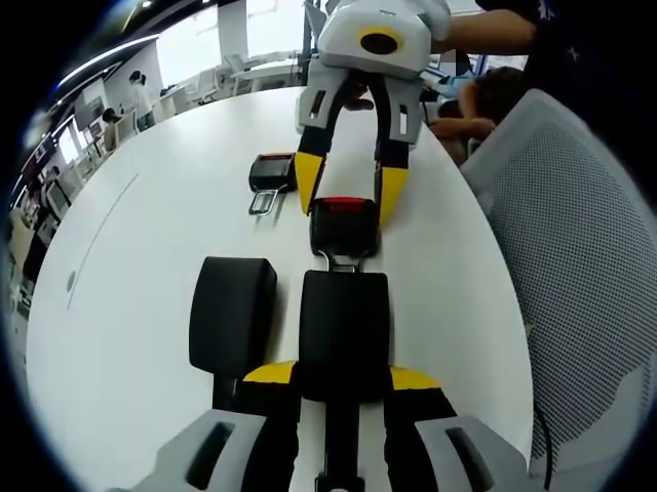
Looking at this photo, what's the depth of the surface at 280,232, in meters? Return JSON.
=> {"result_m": 0.185}
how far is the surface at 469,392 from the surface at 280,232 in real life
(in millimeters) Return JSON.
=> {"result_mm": 202}
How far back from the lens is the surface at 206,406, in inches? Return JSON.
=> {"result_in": 4.2}
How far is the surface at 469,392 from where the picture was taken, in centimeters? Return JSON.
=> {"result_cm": 11.6}
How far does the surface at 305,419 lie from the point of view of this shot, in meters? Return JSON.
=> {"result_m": 0.109}
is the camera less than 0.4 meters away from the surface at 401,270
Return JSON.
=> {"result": true}
